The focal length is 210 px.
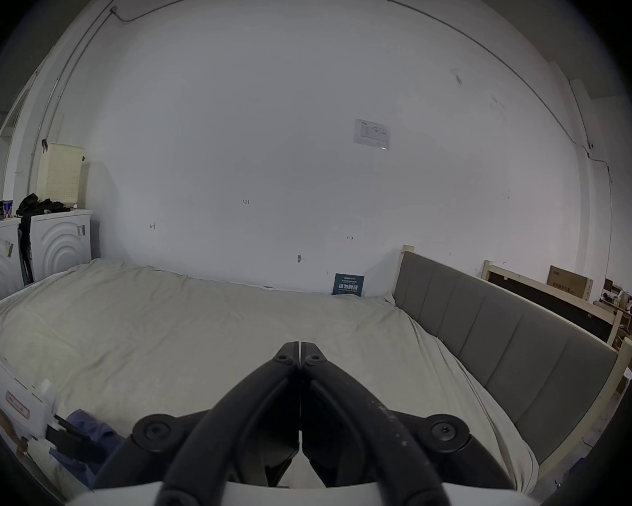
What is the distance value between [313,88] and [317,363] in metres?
1.379

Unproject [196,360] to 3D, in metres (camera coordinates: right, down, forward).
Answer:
(-0.323, 0.295, 0.456)

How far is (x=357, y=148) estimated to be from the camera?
1086mm

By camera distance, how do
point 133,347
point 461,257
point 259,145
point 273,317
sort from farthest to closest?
point 461,257 > point 259,145 > point 273,317 > point 133,347

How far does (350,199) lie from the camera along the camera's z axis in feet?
3.728

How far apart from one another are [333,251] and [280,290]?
37.4 cm

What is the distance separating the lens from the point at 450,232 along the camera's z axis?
1.215 meters

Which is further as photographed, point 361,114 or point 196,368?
point 361,114

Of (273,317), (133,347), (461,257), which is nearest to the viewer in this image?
(133,347)

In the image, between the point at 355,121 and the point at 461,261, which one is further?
the point at 461,261

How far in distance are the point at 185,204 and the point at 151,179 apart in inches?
13.66

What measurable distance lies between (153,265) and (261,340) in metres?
1.050

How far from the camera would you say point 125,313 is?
20.76 inches

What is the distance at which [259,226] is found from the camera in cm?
112.4

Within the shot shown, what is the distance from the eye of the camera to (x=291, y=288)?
1199mm

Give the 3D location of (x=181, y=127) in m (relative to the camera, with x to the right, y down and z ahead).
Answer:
(-0.840, -0.803, 0.966)

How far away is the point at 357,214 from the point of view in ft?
3.788

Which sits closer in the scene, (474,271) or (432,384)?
(432,384)

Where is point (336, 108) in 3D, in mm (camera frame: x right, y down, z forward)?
(130, -852, 1030)

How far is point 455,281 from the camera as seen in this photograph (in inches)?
25.61

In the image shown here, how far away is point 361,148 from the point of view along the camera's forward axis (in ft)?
3.566

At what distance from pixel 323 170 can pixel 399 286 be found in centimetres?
76.6

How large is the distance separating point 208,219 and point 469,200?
1.730 meters
